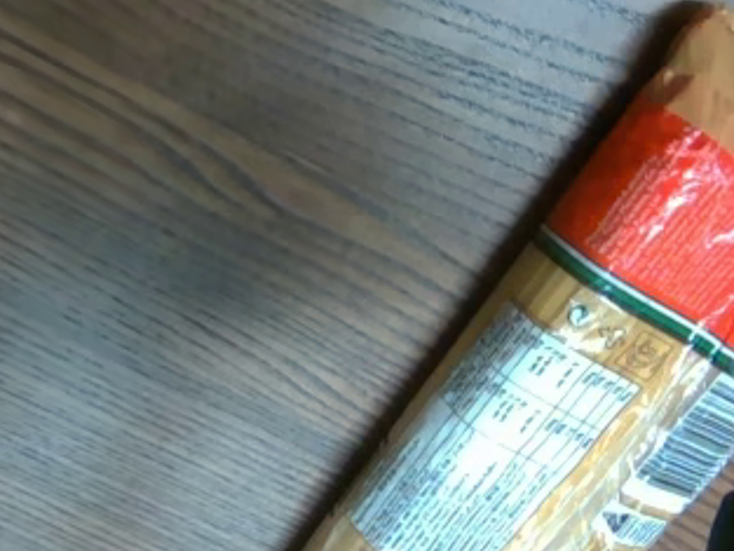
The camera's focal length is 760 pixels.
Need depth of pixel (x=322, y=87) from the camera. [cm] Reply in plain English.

In this image, the depth of pixel (x=322, y=87) is roughly 20.3 centimeters.

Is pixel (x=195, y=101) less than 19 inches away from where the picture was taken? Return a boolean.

True

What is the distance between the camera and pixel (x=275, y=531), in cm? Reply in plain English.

In camera coordinates, pixel (x=275, y=531) has a depth of 25.3 centimeters.

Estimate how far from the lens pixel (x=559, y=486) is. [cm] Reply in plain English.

The z-distance from the camera to pixel (x=559, y=486) is 21.6 centimeters.

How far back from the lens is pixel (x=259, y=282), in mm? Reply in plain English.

From the viewpoint of this photo, pixel (x=259, y=282) is 221 millimeters away.

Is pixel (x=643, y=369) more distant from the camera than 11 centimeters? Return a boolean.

True

